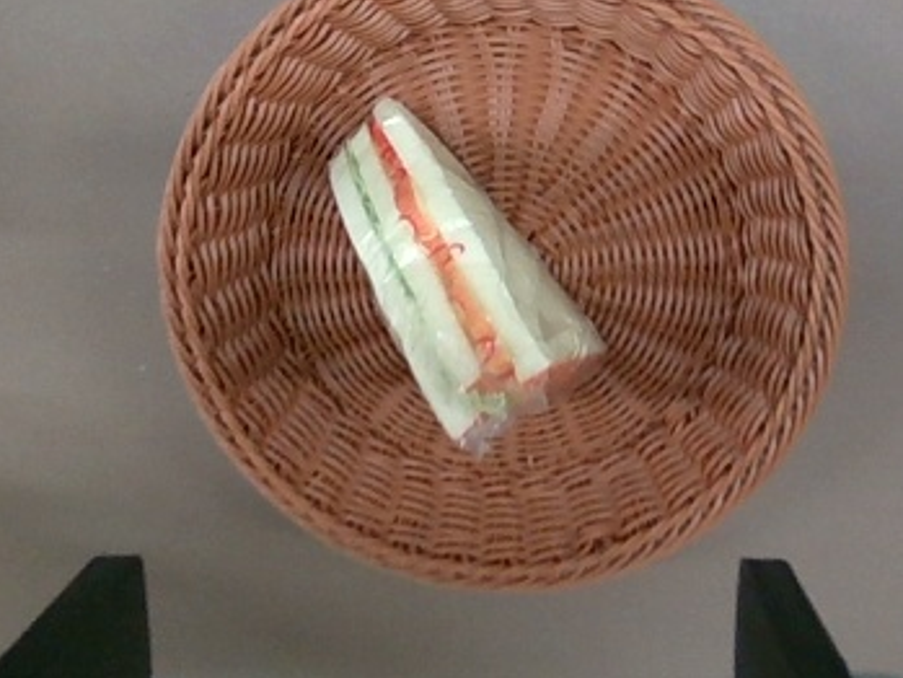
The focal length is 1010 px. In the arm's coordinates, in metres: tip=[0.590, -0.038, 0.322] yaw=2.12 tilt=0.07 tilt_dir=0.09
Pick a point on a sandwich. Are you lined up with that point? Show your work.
Sandwich: at (492, 335)
Going straight down, the gripper lands at: (507, 253)
Gap right in the picture ~ -0.004 m
Gap up in the picture ~ -0.024 m
Picture right, in the arm's axes = (cos(yaw), sin(yaw)) = (cos(2.12), sin(2.12)) = (-0.522, 0.853)
Picture up, in the arm's axes = (-sin(yaw), cos(yaw)) = (-0.853, -0.522)
Move = gap right * picture right + gap up * picture up = -0.004 * (-0.522, 0.853) + (-0.024) * (-0.853, -0.522) = (0.023, 0.009) m
New position = tip + move = (0.590, -0.038) + (0.023, 0.009) = (0.613, -0.029) m
Distance to move = sqrt(0.023**2 + 0.009**2) = 0.025 m
Lined up (within 0.02 m)? 0.025 >= 0.02, so no
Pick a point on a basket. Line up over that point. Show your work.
Basket: at (630, 122)
Going straight down, the gripper lands at: (507, 253)
Gap right in the picture ~ 0.053 m
Gap up in the picture ~ 0.042 m
Picture right, in the arm's axes = (cos(yaw), sin(yaw)) = (cos(2.12), sin(2.12)) = (-0.522, 0.853)
Picture up, in the arm's axes = (-sin(yaw), cos(yaw)) = (-0.853, -0.522)
Move = gap right * picture right + gap up * picture up = 0.053 * (-0.522, 0.853) + 0.042 * (-0.853, -0.522) = (-0.063, 0.023) m
New position = tip + move = (0.590, -0.038) + (-0.063, 0.023) = (0.527, -0.015) m
Distance to move = sqrt((-0.063)**2 + 0.023**2) = 0.067 m
Lined up before moving (within 0.02 m)? 0.067 >= 0.02, so no
